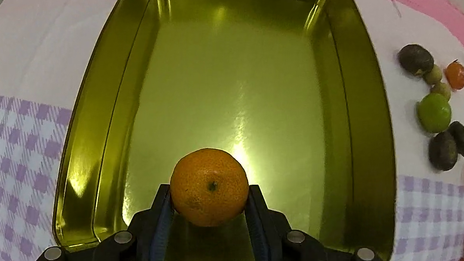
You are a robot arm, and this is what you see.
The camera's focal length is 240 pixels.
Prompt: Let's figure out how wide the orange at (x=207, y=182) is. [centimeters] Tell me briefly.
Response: Edge to edge, the orange at (x=207, y=182) spans 3.7cm.

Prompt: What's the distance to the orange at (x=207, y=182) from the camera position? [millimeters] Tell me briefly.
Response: The distance from the camera to the orange at (x=207, y=182) is 107mm.

